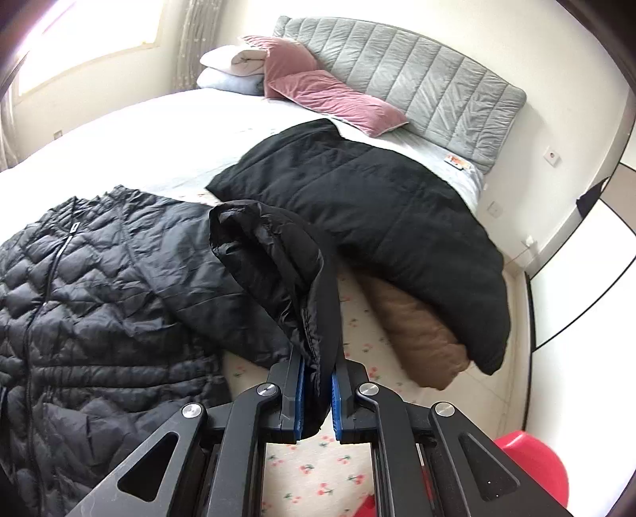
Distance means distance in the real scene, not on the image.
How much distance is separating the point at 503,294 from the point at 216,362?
0.445 meters

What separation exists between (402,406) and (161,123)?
1.098 metres

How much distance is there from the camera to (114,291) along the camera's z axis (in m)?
0.219

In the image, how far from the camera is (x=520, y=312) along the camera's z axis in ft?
3.377

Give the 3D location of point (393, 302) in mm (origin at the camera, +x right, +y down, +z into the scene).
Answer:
(95, 33, 307)

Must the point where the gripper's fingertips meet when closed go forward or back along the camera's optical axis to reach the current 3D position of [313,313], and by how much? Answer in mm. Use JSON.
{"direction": "back", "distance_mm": 30}

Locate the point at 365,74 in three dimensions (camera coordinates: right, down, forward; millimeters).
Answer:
(288, -1274, 1129)

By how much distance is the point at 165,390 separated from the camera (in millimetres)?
186

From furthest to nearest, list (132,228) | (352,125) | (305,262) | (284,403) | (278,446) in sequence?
(352,125) → (132,228) → (278,446) → (305,262) → (284,403)

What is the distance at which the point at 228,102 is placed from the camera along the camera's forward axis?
3.220ft

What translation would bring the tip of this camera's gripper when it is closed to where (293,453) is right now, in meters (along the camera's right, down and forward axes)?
(-0.030, 0.153, 0.084)

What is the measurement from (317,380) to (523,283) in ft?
5.442

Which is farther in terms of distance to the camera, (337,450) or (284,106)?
(284,106)

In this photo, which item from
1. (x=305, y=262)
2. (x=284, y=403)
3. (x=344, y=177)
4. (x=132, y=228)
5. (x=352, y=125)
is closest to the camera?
(x=284, y=403)

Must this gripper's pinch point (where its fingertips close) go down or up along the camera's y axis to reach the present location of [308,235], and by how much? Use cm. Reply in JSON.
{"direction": "up", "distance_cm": 5.6}

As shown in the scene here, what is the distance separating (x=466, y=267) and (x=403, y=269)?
0.120 metres

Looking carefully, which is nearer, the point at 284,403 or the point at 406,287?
the point at 284,403

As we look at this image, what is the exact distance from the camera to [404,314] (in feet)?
0.973

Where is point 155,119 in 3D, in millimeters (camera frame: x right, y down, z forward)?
(-699, -672, 703)

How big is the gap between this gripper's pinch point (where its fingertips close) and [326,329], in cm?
3.4

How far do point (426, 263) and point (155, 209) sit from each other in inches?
16.88

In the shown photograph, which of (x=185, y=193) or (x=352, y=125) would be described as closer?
(x=185, y=193)

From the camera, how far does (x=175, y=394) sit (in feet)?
0.619

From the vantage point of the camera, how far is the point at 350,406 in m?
0.070

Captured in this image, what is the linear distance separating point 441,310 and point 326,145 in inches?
16.53

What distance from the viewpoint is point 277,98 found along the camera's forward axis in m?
1.147

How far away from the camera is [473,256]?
35.0 cm
